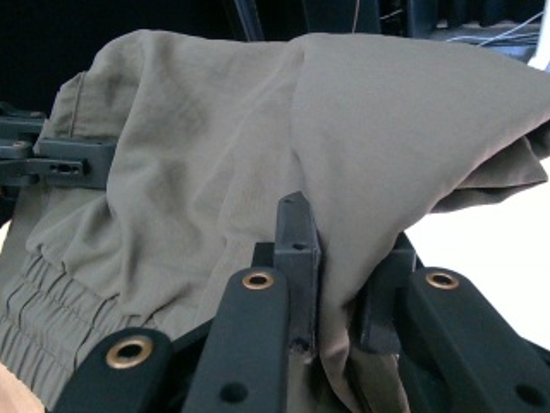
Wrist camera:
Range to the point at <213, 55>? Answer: about 17.3 cm
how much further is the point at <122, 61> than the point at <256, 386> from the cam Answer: about 13.6 cm
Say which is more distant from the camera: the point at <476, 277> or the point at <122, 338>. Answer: the point at <476, 277>
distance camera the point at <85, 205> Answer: about 18.5 cm
